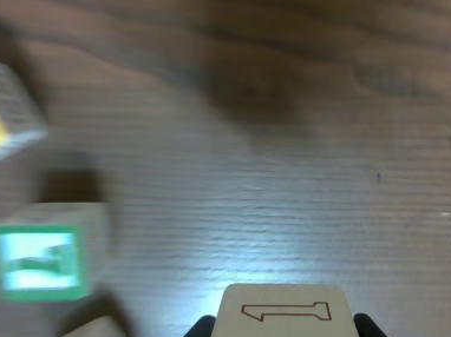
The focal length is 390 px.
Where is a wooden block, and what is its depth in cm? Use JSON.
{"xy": [51, 242], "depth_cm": 13.5}
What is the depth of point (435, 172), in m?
0.173
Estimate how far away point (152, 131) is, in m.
0.158
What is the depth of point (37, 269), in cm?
13.8
